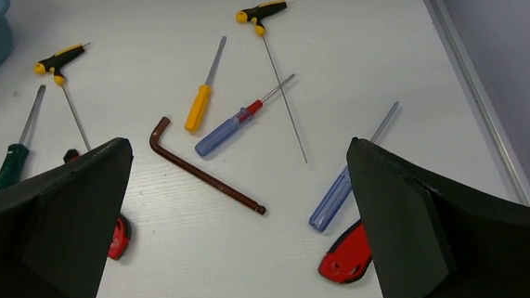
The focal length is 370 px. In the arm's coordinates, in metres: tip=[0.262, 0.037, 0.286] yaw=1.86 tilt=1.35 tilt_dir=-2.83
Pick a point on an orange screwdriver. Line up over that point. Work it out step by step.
Orange screwdriver: pixel (197, 108)
Going straight down, the gripper lands at: (268, 237)
Offset right in the image ≈ -0.085 m
Offset up in the image ≈ 0.155 m
Image right, in the arm's axes = (cos(yaw), sin(yaw)) = (cos(1.86), sin(1.86)) = (-0.285, 0.958)
Image up, in the arm's axes = (-sin(yaw), cos(yaw)) = (-0.958, -0.285)
Move = offset right × image right + offset up × image up = -0.085 × (-0.285, 0.958) + 0.155 × (-0.958, -0.285) = (-0.124, -0.126) m
Target = tip + move = (0.262, 0.037) + (-0.124, -0.126) = (0.138, -0.089) m
Distance to move = √((-0.124)² + (-0.126)²) = 0.177 m
Lined up before moving (within 0.02 m)? 0.177 ≥ 0.02, so no
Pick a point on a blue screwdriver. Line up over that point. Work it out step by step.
Blue screwdriver: pixel (222, 136)
Going straight down, the gripper lands at: (268, 237)
Offset right in the image ≈ -0.053 m
Offset up in the image ≈ 0.117 m
Image right, in the arm's axes = (cos(yaw), sin(yaw)) = (cos(1.86), sin(1.86)) = (-0.285, 0.958)
Image up, in the arm's axes = (-sin(yaw), cos(yaw)) = (-0.958, -0.285)
Move = offset right × image right + offset up × image up = -0.053 × (-0.285, 0.958) + 0.117 × (-0.958, -0.285) = (-0.097, -0.084) m
Target = tip + move = (0.262, 0.037) + (-0.097, -0.084) = (0.165, -0.047) m
Distance to move = √((-0.097)² + (-0.084)²) = 0.128 m
Lined up before moving (within 0.02 m)? 0.128 ≥ 0.02, so no
